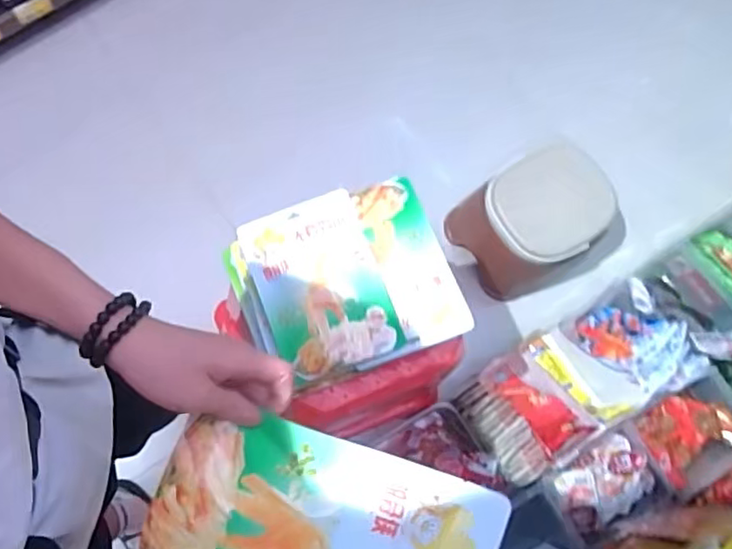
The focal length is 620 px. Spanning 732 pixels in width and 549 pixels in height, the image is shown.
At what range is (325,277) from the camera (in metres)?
0.881

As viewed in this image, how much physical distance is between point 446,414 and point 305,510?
83.6 centimetres

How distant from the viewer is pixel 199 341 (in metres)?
0.411

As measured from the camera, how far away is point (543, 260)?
1395 mm

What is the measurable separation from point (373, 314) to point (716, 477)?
2.546ft

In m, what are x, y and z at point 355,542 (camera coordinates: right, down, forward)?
(-0.008, 0.187, 0.421)

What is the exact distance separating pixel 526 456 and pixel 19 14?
1.554 m

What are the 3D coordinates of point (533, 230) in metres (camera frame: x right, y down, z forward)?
(0.344, -0.087, 1.406)

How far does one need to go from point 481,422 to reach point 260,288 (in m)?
0.559

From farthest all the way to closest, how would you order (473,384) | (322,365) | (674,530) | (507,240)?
1. (507,240)
2. (473,384)
3. (674,530)
4. (322,365)

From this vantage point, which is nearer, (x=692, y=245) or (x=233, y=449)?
(x=233, y=449)

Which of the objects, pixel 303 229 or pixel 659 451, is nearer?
pixel 303 229

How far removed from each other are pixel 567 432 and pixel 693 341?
0.291 meters

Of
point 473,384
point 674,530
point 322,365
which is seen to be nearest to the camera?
point 322,365

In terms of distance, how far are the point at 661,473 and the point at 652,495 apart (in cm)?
4.7

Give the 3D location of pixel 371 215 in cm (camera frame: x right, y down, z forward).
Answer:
(0.2, -8.1, 90.8)

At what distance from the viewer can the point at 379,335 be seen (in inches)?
33.65

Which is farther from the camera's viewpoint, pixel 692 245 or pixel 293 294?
pixel 692 245

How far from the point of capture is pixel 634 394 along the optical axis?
1237mm

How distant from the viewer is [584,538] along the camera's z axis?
1.192m

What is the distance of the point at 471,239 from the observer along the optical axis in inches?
60.22

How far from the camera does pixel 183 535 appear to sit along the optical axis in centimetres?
40.7

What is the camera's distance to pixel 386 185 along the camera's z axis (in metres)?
0.921
